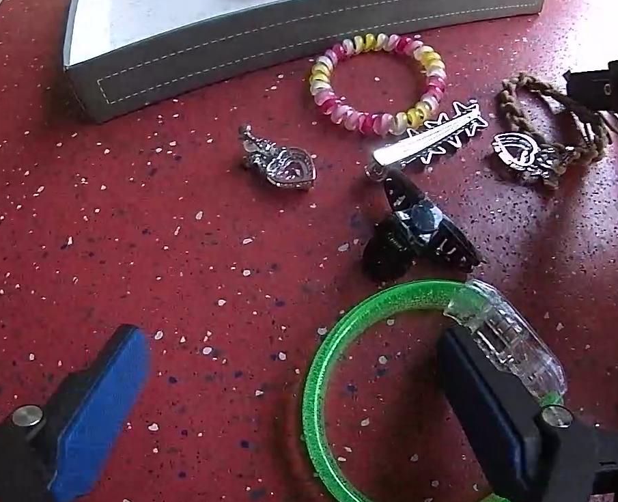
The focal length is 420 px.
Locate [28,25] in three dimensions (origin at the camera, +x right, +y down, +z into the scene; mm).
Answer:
(-245, -192, 269)

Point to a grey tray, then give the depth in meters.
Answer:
(314, 19), 0.178 meters

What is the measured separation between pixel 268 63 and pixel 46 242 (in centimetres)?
13.4

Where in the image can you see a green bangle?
(334, 405)

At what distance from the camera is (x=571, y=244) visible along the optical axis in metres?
0.139

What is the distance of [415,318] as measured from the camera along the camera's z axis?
0.130 m

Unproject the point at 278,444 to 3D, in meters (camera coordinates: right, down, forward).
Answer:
(-0.008, 0.056, 0.113)

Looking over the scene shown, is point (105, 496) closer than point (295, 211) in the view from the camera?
Yes

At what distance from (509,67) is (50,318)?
245mm

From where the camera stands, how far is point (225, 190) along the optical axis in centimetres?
15.9

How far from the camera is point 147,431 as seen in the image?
0.379 ft

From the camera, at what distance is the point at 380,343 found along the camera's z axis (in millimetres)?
127

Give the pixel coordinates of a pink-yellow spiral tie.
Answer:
[375, 84]

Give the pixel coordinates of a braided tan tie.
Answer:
(553, 121)

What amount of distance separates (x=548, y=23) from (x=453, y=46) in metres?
0.091

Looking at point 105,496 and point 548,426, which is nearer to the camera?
point 548,426

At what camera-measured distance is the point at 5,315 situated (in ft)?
0.447

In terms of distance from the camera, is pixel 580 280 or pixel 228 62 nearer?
pixel 580 280

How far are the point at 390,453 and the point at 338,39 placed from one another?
0.186 meters

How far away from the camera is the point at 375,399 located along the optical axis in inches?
4.68

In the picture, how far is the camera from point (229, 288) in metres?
0.139

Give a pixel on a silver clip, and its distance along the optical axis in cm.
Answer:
[427,142], 15.5 cm
